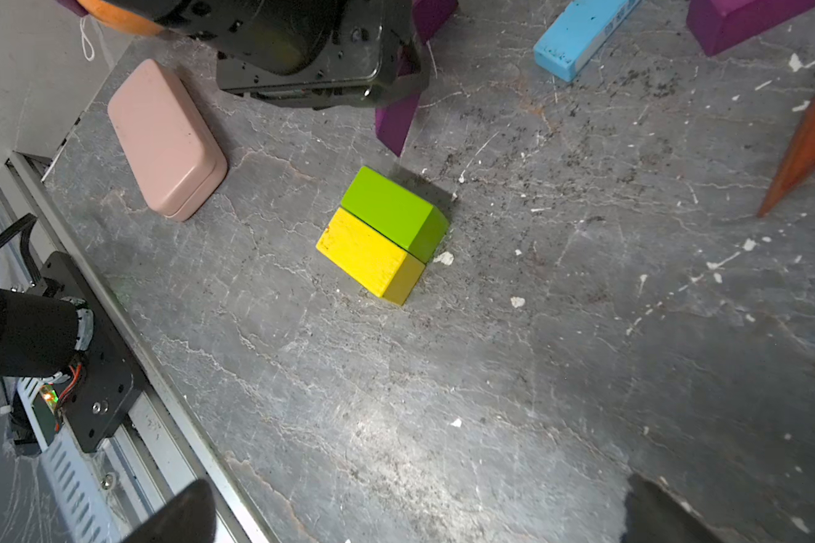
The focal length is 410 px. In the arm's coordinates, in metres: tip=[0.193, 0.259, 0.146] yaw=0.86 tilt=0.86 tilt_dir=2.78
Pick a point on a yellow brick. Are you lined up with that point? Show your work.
Yellow brick: at (368, 256)
Spot straight below the gripper: (526, 451)
Gap right in the image ≈ -0.080 m
Gap up in the image ≈ 0.099 m
Image right, in the arm's axes = (cos(yaw), sin(yaw)) = (cos(0.86), sin(0.86)) = (0.652, 0.758)
Image up, in the arm's axes = (-sin(yaw), cos(yaw)) = (-0.758, 0.652)
Move = gap right × image right + gap up × image up = -0.080 × (0.652, 0.758) + 0.099 × (-0.758, 0.652) = (-0.127, 0.004) m
Goal = tip + move = (0.193, 0.259) + (-0.127, 0.004) = (0.066, 0.263) m
Distance to move = √((-0.127)² + 0.004²) = 0.127 m
Lined up (within 0.02 m)? 0.127 ≥ 0.02, so no
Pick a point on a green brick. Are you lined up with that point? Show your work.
Green brick: at (393, 209)
Spot straight below the gripper: (526, 451)
Gap right in the image ≈ -0.064 m
Gap up in the image ≈ 0.125 m
Image right, in the arm's axes = (cos(yaw), sin(yaw)) = (cos(0.86), sin(0.86)) = (0.652, 0.758)
Image up, in the arm's axes = (-sin(yaw), cos(yaw)) = (-0.758, 0.652)
Move = gap right × image right + gap up × image up = -0.064 × (0.652, 0.758) + 0.125 × (-0.758, 0.652) = (-0.136, 0.033) m
Goal = tip + move = (0.193, 0.259) + (-0.136, 0.033) = (0.057, 0.292) m
Distance to move = √((-0.136)² + 0.033²) = 0.140 m
Lined up (within 0.02 m)? 0.140 ≥ 0.02, so no
